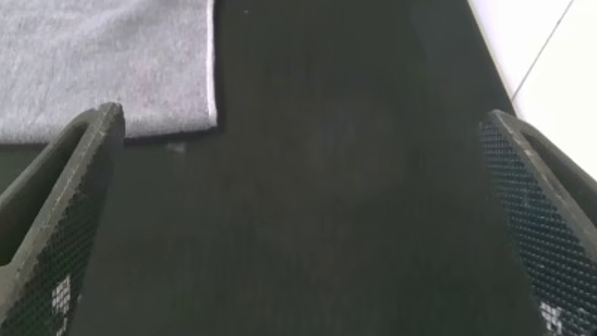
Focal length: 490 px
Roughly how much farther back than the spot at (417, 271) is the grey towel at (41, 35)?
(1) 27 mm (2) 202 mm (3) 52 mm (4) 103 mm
4
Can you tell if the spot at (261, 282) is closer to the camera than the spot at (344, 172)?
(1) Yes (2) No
1
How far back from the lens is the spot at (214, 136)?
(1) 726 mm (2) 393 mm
2
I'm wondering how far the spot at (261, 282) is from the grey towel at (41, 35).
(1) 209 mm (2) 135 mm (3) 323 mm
3
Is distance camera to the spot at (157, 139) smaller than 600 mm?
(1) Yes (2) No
1
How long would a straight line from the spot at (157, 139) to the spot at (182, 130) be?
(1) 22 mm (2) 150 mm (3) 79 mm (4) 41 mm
1
